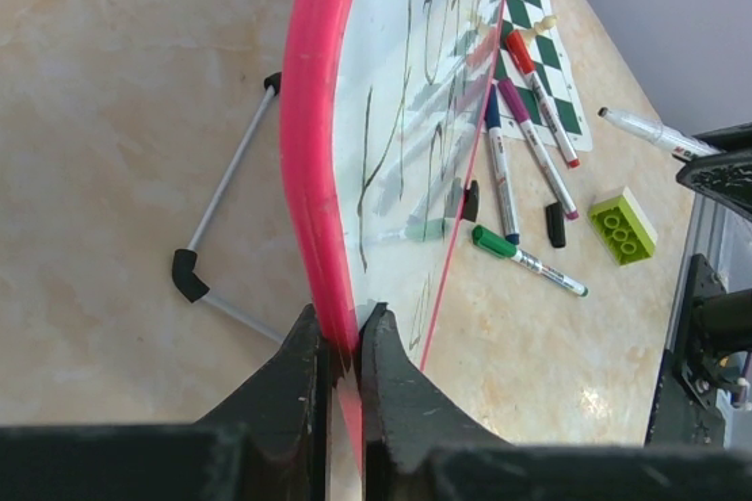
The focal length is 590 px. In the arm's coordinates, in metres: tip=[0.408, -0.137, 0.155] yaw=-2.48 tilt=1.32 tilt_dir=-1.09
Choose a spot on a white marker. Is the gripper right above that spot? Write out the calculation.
White marker: pixel (674, 141)
Where the gripper would land: (156, 396)
Gap right in the picture ≈ 0.179 m
Gap up in the picture ≈ 0.113 m
Picture right, in the arm's axes = (cos(yaw), sin(yaw)) = (cos(-2.48), sin(-2.48)) = (-0.789, -0.614)
Picture up, in the arm's axes = (-sin(yaw), cos(yaw)) = (0.614, -0.789)
Move = gap right × picture right + gap up × picture up = 0.179 × (-0.789, -0.614) + 0.113 × (0.614, -0.789) = (-0.072, -0.199) m
Target = tip + move = (0.408, -0.137) + (-0.072, -0.199) = (0.336, -0.336) m
Distance to move = √((-0.072)² + (-0.199)²) = 0.212 m
Lined up (within 0.02 m)? 0.212 ≥ 0.02, so no
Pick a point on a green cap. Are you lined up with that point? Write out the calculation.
Green cap: pixel (487, 238)
Where the gripper would land: (156, 396)
Gap right in the picture ≈ 0.231 m
Gap up in the picture ≈ 0.134 m
Picture right, in the arm's axes = (cos(yaw), sin(yaw)) = (cos(-2.48), sin(-2.48)) = (-0.789, -0.614)
Picture up, in the arm's axes = (-sin(yaw), cos(yaw)) = (0.614, -0.789)
Move = gap right × picture right + gap up × picture up = 0.231 × (-0.789, -0.614) + 0.134 × (0.614, -0.789) = (-0.100, -0.248) m
Target = tip + move = (0.408, -0.137) + (-0.100, -0.248) = (0.308, -0.385) m
Distance to move = √((-0.100)² + (-0.248)²) = 0.267 m
Lined up (within 0.02 m)? 0.267 ≥ 0.02, so no
